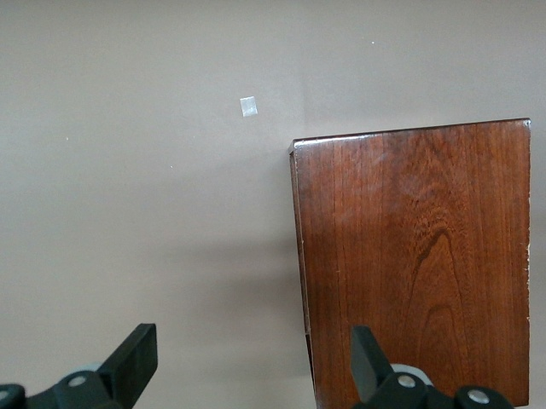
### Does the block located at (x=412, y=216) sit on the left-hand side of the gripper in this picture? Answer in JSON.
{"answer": false}

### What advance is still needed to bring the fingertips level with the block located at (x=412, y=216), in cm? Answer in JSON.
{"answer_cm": 20}

